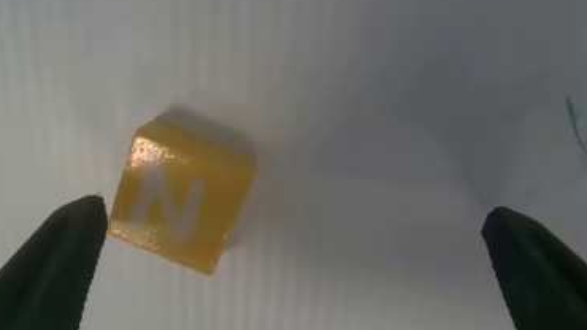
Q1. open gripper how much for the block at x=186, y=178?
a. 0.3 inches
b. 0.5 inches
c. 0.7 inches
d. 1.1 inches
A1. d

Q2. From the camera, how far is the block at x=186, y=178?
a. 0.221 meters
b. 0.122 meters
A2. b

